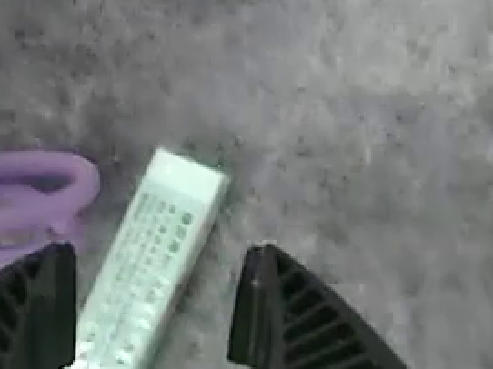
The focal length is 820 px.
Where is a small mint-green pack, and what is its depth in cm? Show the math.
Position in the image: (142, 284)
Opposite edges: (99, 273), (174, 306)
Apparent span = √((174 − 99)² + (306 − 273)²) = 82 px
True span ≈ 1.7 cm
Depth = focal length × true span ÷ apparent span = 820 × 1.7 ÷ 82 = 17.0 cm
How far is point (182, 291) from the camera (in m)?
0.181
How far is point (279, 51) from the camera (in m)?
0.186
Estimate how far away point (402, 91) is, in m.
0.179
